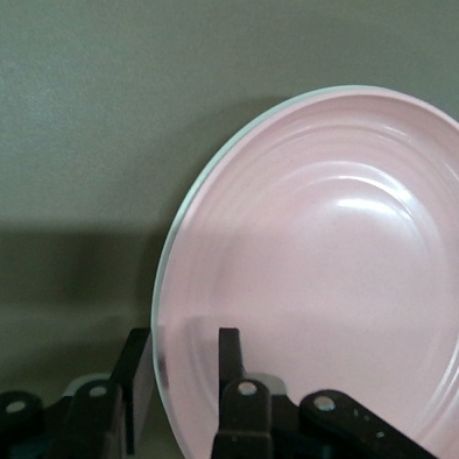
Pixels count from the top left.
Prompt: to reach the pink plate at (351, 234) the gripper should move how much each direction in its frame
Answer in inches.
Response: right 3.0, up 1.3, forward 2.1

